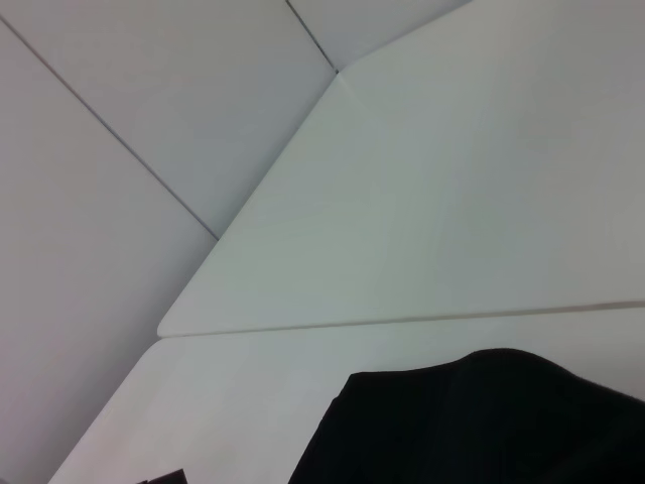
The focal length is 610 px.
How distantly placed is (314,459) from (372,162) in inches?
15.37

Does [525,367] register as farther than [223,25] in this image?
No

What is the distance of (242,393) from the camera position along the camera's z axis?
0.537 m

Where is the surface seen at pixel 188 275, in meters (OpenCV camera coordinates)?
(-0.193, 0.044, 0.848)

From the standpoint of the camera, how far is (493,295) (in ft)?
1.397

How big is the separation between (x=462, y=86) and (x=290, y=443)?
1.487 feet

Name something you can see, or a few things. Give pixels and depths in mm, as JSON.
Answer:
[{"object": "black shirt", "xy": [484, 425], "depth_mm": 338}]

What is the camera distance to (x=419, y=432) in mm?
369

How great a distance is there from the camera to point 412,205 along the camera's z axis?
58.3 cm

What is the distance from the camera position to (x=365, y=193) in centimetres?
66.5

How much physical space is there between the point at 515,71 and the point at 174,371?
0.479 meters

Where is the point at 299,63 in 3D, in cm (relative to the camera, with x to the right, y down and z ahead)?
(-4.7, -29.7, 100.5)

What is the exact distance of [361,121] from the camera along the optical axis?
2.716ft

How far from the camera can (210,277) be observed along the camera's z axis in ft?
2.541

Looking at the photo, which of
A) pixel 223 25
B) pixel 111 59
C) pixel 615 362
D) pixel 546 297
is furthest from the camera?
pixel 223 25

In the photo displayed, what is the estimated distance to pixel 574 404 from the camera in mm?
314

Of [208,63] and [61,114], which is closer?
[61,114]

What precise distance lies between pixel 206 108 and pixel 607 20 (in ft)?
1.728
